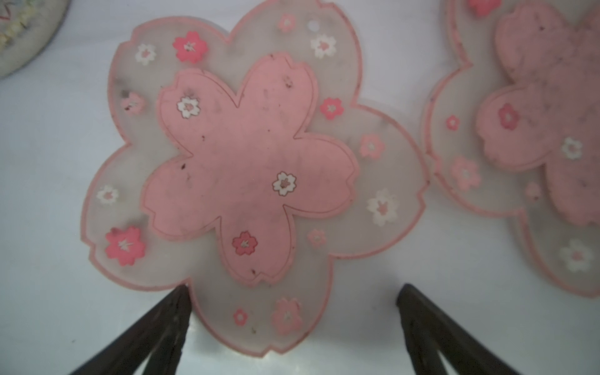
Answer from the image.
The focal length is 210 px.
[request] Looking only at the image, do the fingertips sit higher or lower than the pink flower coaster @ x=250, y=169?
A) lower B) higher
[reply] A) lower
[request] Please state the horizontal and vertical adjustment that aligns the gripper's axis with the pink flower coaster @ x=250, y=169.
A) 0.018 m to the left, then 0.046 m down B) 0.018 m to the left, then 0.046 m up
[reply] B) 0.018 m to the left, then 0.046 m up
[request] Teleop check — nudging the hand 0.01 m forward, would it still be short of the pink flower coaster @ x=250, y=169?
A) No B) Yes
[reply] B) Yes
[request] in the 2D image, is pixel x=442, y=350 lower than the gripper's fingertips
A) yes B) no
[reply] A) yes
